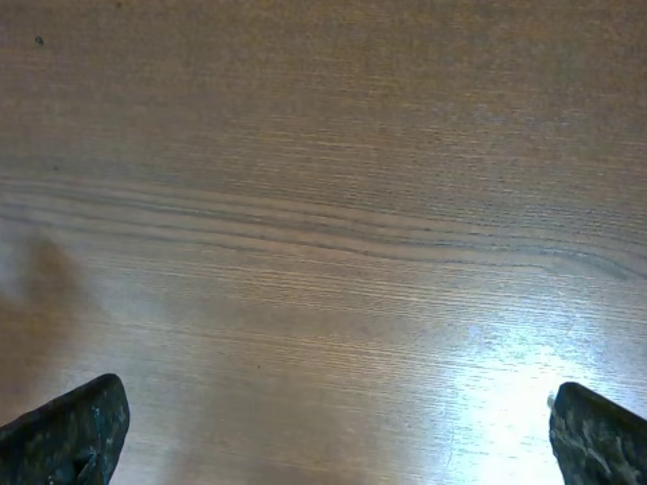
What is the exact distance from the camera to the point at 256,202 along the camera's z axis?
280 mm

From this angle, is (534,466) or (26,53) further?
(534,466)

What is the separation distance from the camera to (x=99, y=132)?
0.280 meters

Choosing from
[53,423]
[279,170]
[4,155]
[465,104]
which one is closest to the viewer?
[53,423]

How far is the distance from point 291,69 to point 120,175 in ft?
0.428

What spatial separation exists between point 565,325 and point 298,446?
211 mm

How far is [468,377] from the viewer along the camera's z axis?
29.7 centimetres

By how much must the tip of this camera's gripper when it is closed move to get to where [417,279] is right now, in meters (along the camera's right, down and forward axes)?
(0.057, -0.011, 0.186)

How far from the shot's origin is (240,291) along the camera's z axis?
0.985 feet

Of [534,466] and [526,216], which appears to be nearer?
[526,216]

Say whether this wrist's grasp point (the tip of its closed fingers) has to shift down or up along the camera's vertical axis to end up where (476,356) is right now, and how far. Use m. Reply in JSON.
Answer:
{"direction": "down", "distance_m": 0.042}

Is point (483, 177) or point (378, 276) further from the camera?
point (378, 276)

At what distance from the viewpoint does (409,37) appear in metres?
0.239

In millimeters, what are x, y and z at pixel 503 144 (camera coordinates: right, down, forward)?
(105, -57, 249)

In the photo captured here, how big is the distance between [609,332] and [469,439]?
0.123 meters

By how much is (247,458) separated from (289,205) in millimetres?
207

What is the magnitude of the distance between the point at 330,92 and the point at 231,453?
0.278 meters

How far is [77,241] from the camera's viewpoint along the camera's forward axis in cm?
30.6

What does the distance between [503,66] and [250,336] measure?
234 mm

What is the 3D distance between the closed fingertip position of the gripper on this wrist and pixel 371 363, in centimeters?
21.6

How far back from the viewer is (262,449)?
33.9 cm

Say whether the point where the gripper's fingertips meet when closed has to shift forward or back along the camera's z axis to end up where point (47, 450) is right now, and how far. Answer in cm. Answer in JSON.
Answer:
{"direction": "back", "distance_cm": 2.3}

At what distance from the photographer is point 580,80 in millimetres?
233

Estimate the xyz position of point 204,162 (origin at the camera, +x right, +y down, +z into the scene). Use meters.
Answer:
(-0.074, -0.050, 0.277)

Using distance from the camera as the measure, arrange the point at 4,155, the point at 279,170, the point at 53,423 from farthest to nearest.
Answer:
the point at 4,155 → the point at 279,170 → the point at 53,423

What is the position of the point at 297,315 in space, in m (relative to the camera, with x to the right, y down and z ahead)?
(-0.017, 0.050, 0.300)

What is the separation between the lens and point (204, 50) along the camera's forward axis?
25.7cm
